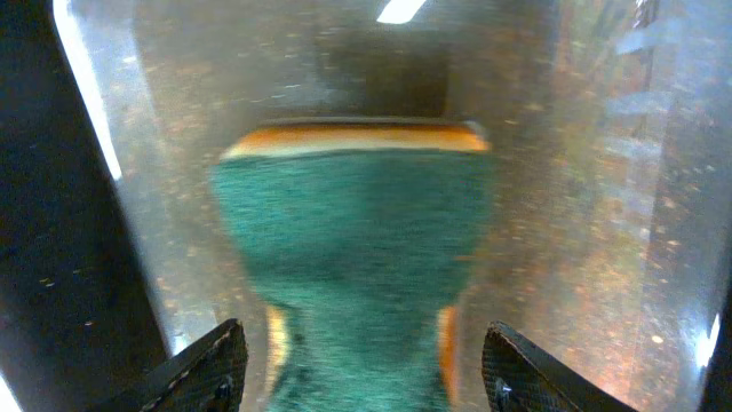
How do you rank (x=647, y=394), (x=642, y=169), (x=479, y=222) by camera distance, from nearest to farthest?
(x=479, y=222) → (x=642, y=169) → (x=647, y=394)

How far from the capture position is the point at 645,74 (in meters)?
0.088

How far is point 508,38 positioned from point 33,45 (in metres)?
0.113

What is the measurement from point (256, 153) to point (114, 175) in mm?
58

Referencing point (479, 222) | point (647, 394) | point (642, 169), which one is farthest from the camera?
point (647, 394)

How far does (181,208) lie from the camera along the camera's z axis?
0.348 feet

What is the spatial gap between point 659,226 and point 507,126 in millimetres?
52

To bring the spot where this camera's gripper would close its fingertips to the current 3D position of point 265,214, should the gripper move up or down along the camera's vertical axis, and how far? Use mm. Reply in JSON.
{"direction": "up", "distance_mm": 33}

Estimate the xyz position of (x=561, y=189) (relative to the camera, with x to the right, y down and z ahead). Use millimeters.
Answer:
(53, -4, 99)

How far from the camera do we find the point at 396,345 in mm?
88

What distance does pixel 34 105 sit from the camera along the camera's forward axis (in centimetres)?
9.0

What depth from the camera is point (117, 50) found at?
0.092 m

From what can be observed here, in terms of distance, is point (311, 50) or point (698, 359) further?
point (698, 359)

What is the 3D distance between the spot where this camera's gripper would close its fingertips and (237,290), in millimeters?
44

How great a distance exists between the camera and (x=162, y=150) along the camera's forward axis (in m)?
0.100

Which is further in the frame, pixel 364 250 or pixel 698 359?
pixel 698 359

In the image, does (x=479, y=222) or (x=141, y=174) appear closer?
(x=479, y=222)

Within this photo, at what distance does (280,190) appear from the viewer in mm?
74

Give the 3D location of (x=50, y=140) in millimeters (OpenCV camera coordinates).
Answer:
(-78, -16, 92)

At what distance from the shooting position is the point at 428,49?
0.291 feet

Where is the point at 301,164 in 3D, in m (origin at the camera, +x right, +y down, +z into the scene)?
(-0.012, -0.008, 0.072)

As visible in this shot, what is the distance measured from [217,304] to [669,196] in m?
0.133

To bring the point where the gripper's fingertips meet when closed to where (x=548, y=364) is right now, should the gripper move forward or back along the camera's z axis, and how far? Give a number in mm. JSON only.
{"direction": "back", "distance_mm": 27}

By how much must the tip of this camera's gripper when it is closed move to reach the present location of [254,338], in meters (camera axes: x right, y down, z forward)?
(-0.035, 0.009, 0.026)

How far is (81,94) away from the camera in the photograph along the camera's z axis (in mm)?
96

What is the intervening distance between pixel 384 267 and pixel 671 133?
81 mm
